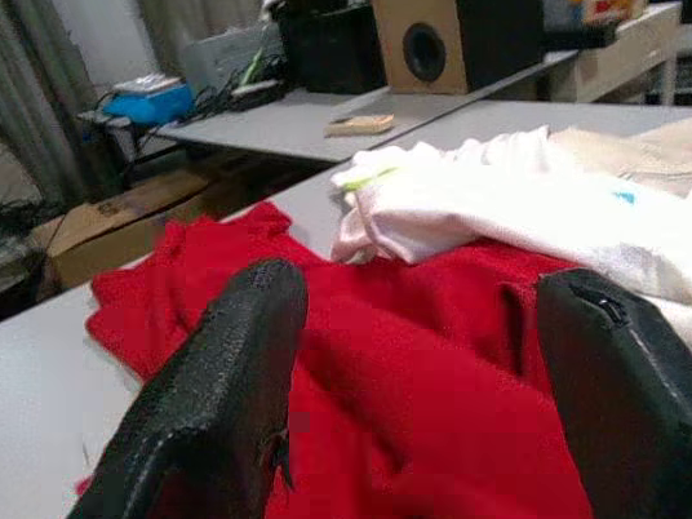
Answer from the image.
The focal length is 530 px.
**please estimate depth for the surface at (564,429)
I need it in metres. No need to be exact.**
0.09

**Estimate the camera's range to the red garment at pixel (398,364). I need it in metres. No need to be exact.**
0.22

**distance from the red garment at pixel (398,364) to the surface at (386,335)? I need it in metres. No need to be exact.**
0.02

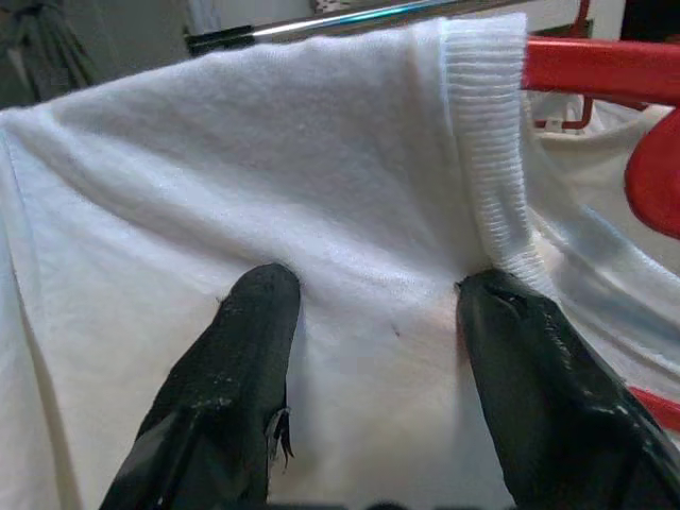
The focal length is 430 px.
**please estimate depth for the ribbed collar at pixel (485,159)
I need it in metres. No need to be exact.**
0.08

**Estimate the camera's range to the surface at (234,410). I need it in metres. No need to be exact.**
0.06

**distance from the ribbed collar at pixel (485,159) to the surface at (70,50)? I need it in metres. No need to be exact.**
1.07

